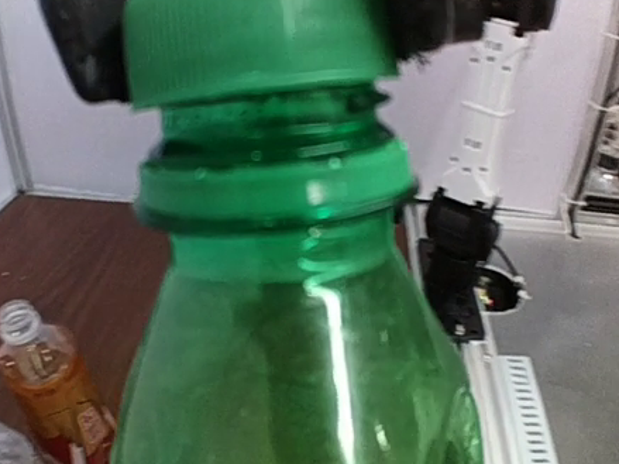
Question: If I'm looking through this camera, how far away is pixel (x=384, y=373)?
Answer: about 2.1 inches

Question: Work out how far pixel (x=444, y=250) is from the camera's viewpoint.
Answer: about 21.1 inches

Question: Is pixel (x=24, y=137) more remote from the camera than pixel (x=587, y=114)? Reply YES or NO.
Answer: YES

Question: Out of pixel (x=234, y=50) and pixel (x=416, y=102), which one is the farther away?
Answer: pixel (x=416, y=102)

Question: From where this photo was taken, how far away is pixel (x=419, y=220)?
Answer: about 29.1 inches

